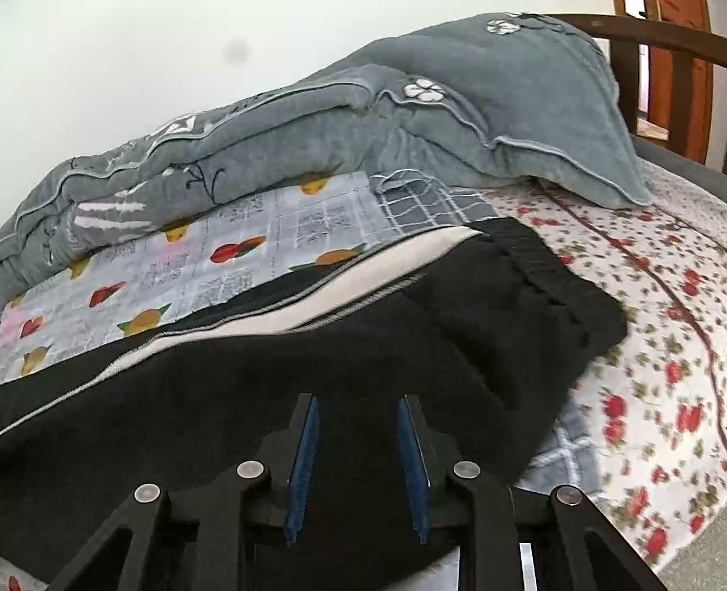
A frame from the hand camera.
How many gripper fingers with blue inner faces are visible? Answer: Two fingers
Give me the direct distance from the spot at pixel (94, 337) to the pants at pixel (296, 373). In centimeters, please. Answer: 36.4cm
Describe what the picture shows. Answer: A black garment with a white stripe lies on patterned bedding, with thick grey-blue bedding behind it and a two-fingered gripper in the foreground.
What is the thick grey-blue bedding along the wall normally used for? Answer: It is normally used to keep a person warm in bed.
